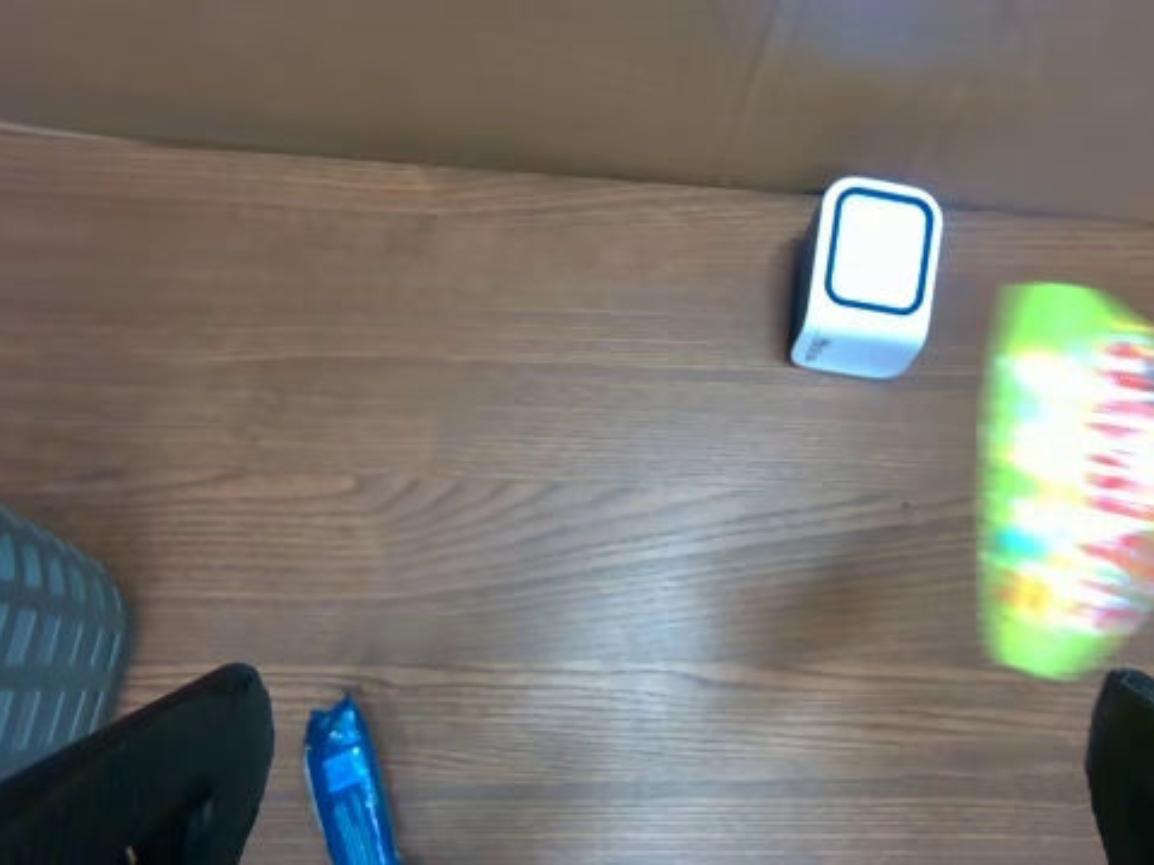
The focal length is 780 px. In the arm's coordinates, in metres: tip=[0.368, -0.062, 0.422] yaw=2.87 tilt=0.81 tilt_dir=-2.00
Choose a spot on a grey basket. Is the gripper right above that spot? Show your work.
Grey basket: pixel (13, 611)
Spot straight below the gripper: (556, 712)
Offset right in the image ≈ -0.239 m
Offset up in the image ≈ 0.038 m
Image right, in the arm's axes = (cos(yaw), sin(yaw)) = (cos(2.87), sin(2.87)) = (-0.963, 0.268)
Image up, in the arm's axes = (-sin(yaw), cos(yaw)) = (-0.268, -0.963)
Move = offset right × image right + offset up × image up = -0.239 × (-0.963, 0.268) + 0.038 × (-0.268, -0.963) = (0.220, -0.101) m
Target = tip + move = (0.368, -0.062) + (0.220, -0.101) = (0.588, -0.163) m
Distance to move = √(0.220² + (-0.101)²) = 0.242 m
Lined up (within 0.02 m)? 0.242 ≥ 0.02, so no
